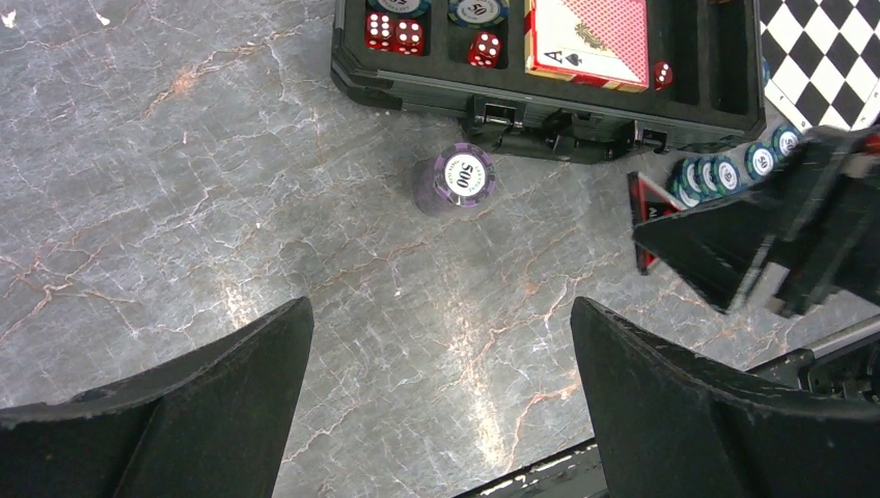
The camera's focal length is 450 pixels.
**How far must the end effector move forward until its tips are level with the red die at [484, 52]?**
About 20.2 cm along the axis.

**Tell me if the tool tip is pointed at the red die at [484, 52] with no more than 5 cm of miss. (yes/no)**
yes

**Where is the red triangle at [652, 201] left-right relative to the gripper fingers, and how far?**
That's 17.6 cm right.

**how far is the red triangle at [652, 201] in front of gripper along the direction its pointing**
18.9 cm forward.

